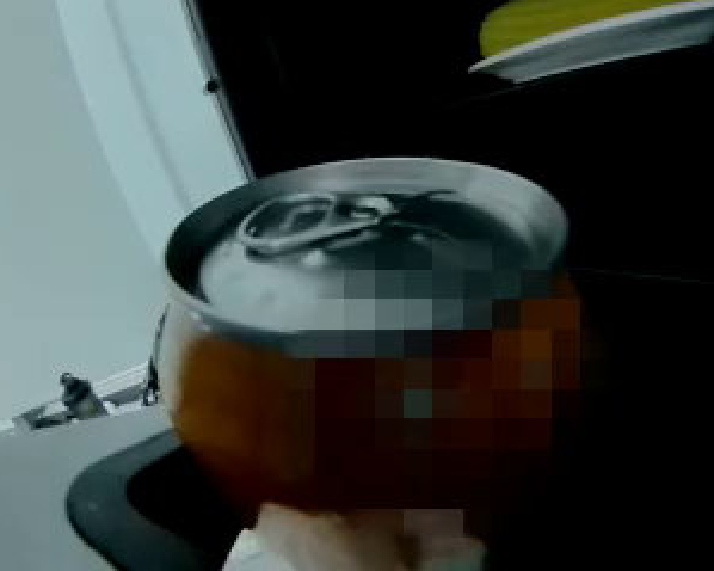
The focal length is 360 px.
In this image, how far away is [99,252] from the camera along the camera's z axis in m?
0.823

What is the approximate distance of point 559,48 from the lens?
0.416 ft

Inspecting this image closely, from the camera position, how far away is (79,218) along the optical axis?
0.782 metres

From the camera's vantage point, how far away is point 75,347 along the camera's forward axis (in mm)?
908

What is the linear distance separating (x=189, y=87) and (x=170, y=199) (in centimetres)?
20.1

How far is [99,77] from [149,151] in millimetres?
168

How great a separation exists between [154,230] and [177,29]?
1.180ft

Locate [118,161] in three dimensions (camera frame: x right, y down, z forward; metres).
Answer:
(-0.437, -0.208, 0.573)

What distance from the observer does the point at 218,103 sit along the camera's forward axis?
0.214 m

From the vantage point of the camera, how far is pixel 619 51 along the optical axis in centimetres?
11.6

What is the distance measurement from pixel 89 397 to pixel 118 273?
355 mm

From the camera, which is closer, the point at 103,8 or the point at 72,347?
the point at 103,8

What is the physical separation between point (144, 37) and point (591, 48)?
26.94 inches

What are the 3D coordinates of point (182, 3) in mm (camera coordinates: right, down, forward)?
(-124, -184, 189)

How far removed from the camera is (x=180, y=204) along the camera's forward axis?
24.23 inches

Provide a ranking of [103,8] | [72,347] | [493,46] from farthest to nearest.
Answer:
[72,347]
[103,8]
[493,46]

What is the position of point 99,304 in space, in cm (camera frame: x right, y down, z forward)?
(-68.3, 6.9, 87.5)

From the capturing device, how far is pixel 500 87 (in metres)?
0.207

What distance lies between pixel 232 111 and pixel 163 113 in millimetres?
466

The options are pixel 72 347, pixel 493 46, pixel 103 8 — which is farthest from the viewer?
pixel 72 347

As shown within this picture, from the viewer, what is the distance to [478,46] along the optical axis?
22.1cm
